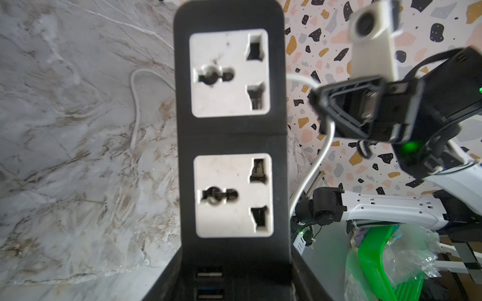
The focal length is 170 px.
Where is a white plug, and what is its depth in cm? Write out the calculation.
Position in the image: (233, 179)
Endpoints: (195, 196), (272, 194)
Apparent size = sqrt((272 - 195)^2 + (196 - 194)^2) = 77 px
Physical size ≈ 3.0 cm
Distance = focal length * physical size / apparent size = 170 * 3.0 / 77 = 6.6 cm
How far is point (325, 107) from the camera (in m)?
0.170
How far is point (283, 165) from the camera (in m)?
0.065
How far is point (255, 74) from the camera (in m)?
0.064
